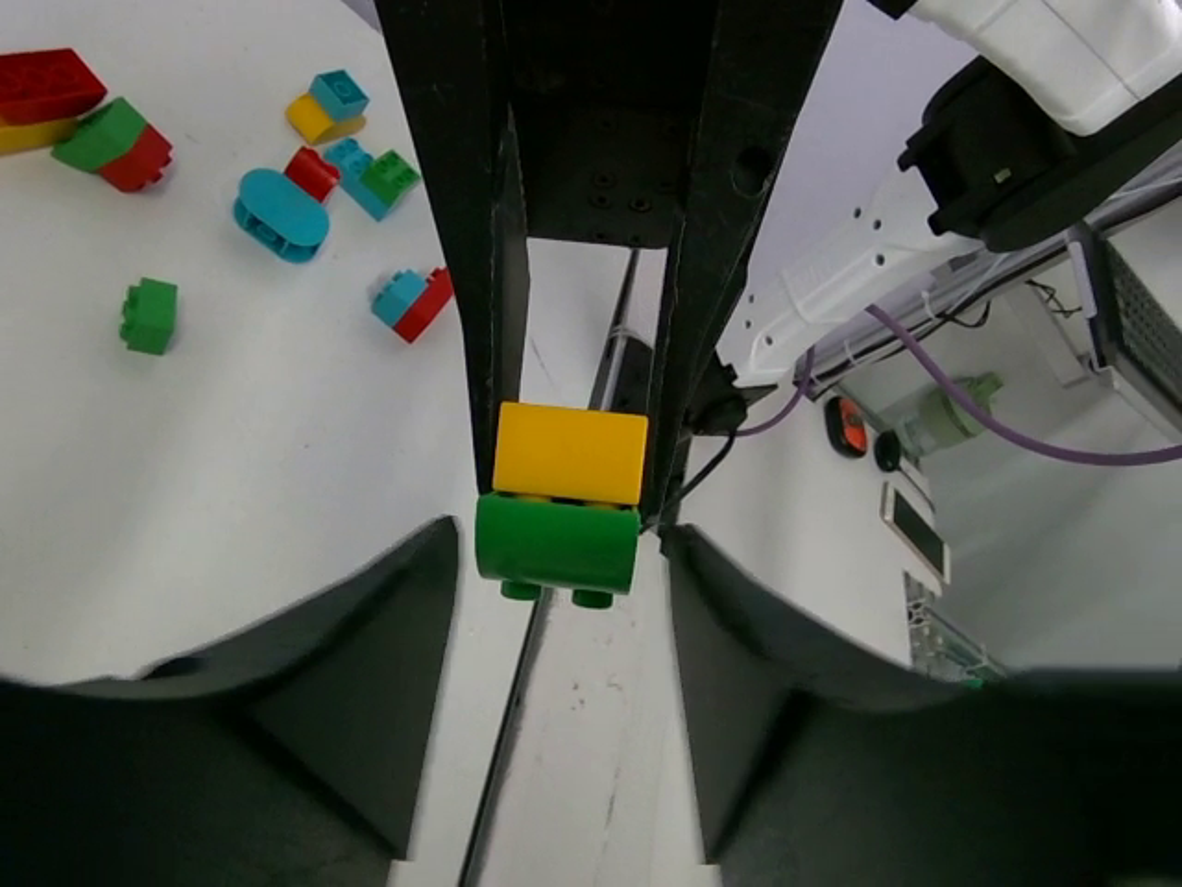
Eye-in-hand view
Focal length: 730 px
**Measure the width of the yellow lego at (556, 451) from the image. Measure in cm. Leave out the unit.**
1.9

**Along whichever side is longest, how long is the yellow lego at (556, 451) in cm? Leave out the unit.**
3.1

**What is the real-world size of the small green lego at (150, 305) at its longest in cm? Leave out the unit.**
4.3

**Find the distance between the green brick at (108, 133) and the camera. Measure in cm. Leave out the unit.**
42.6

**The length of the green brick at (108, 133) is what in cm? Leave out the unit.**
5.1

**Work out how far the small green lego at (150, 305) is from the camera's viewpoint. Measure in cm. Leave out the unit.**
40.8

**Estimate the distance between the camera and the yellow lego at (556, 451). Measure in cm. Leave out the unit.**
15.4

